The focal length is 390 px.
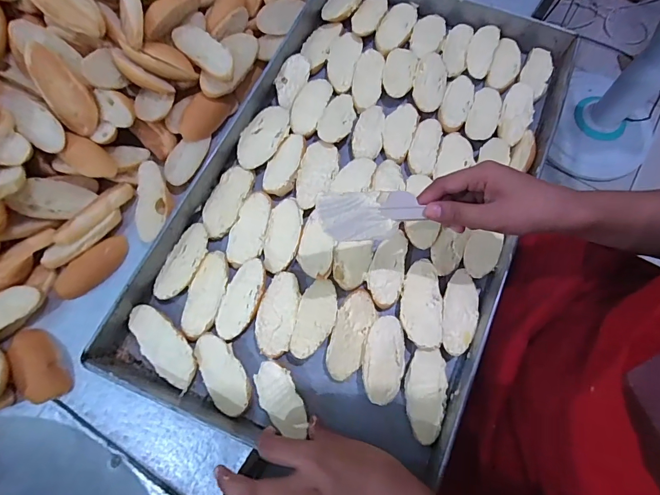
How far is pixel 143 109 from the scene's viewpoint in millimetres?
503

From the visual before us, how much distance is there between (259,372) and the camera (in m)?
0.434

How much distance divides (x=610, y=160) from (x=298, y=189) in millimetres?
1124

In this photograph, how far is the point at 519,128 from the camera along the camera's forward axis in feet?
1.583

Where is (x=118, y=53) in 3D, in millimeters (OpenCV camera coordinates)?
(-248, -232, 474)

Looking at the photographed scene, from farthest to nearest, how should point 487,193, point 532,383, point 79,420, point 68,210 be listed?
1. point 68,210
2. point 79,420
3. point 532,383
4. point 487,193

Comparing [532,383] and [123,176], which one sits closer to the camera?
[532,383]

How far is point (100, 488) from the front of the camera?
0.428 meters

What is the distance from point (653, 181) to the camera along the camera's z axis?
136.0 cm

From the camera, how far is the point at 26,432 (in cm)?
44.7

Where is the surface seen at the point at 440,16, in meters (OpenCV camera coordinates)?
(0.167, -0.346, 0.549)

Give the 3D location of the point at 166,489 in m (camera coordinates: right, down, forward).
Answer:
(-0.157, 0.237, 0.423)

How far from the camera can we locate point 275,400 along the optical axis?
1.399ft

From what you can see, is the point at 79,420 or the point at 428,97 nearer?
the point at 79,420

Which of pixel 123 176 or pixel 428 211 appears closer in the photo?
pixel 428 211

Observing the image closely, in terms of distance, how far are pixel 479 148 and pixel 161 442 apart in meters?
0.493

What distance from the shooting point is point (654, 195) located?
1.141ft

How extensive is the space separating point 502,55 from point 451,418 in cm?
47.6

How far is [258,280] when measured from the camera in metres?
0.449

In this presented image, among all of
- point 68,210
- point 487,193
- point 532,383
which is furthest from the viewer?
point 68,210

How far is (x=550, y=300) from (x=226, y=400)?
0.368 meters

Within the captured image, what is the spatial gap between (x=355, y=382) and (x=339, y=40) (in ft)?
1.486

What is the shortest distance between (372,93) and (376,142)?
0.078 metres
